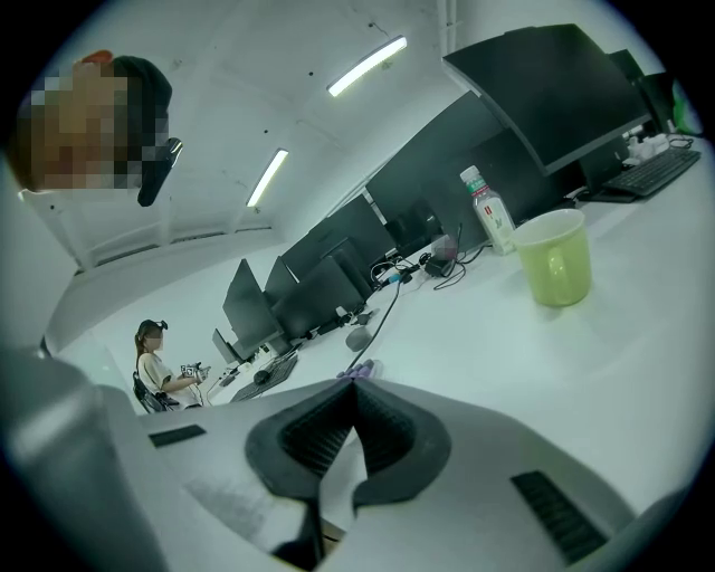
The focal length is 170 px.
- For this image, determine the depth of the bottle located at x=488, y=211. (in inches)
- 11.1 inches
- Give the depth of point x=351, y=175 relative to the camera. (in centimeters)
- 294.7 centimeters
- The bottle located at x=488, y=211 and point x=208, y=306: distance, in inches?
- 135.8 inches
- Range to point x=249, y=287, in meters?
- 0.586 meters
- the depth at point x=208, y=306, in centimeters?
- 229.4 centimeters
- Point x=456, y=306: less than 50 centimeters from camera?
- yes
